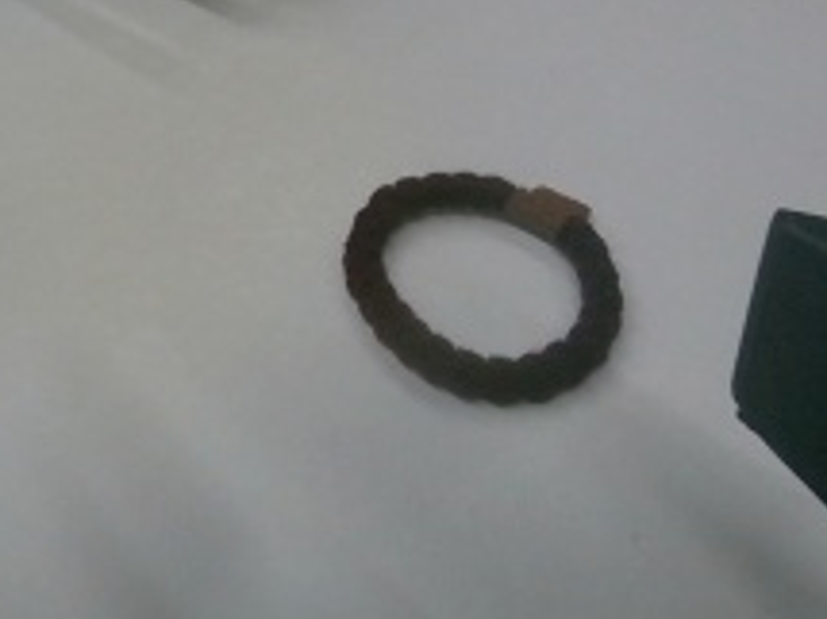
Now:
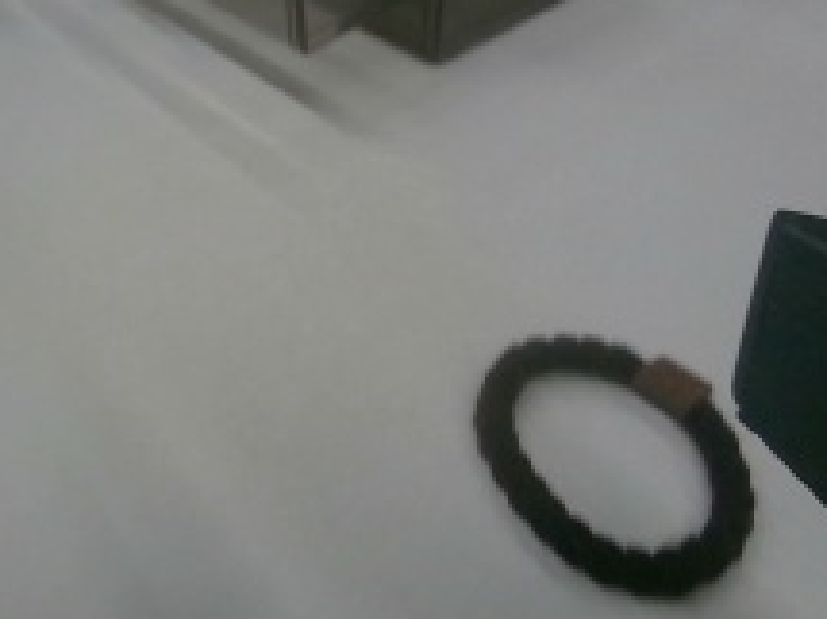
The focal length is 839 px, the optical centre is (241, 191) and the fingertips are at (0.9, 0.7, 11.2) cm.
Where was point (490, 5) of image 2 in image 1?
out of view
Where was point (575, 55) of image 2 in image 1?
out of view
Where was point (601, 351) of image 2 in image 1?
[475, 187]
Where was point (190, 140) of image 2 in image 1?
[78, 46]
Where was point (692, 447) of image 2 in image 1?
[564, 263]
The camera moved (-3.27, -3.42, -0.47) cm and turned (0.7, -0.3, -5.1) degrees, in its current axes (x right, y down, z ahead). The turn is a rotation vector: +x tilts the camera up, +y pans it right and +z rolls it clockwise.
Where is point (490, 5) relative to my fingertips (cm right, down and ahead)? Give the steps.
Match in image 1: out of view, so can't triangulate
Depth by eye ≈ 33.1 cm
Right of the camera = (x − centre x) × depth ÷ focal length = (490 − 241) × 33.1 ÷ 839 = 9.8 cm
Down from the camera = (y − centre y) × depth ÷ focal length = (5 − 191) × 33.1 ÷ 839 = -7.3 cm
Offset = (right, down, depth) − fingertips = (9.8, -7.3, 33.1) − (0.9, 0.7, 11.2) = (8.9, -8.0, 21.9) cm
Would closing now pinch that exact spot? no
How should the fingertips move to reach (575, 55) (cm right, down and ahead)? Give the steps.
Match in image 1: out of view, so can't triangulate
Depth by eye ≈ 33.1 cm
Right of the camera = (x − centre x) × depth ÷ focal length = (575 − 241) × 33.1 ÷ 839 = 13.2 cm
Down from the camera = (y − centre y) × depth ÷ focal length = (55 − 191) × 33.1 ÷ 839 = -5.4 cm
Offset = (right, down, depth) − fingertips = (13.2, -5.4, 33.1) − (0.9, 0.7, 11.2) = (12.3, -6.1, 21.9) cm
Would closing now pinch that exact spot? no
